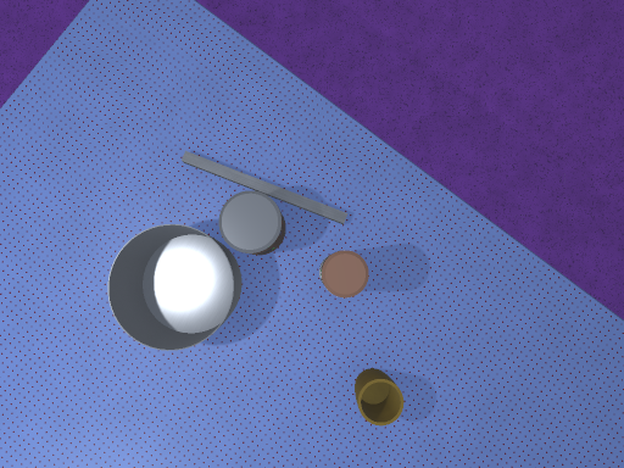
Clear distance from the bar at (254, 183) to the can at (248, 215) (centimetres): 1
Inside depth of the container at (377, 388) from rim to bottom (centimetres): 7
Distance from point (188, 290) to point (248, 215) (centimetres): 17
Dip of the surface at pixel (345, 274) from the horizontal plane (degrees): 0
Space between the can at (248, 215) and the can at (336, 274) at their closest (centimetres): 6
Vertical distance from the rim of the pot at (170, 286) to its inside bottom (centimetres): 10
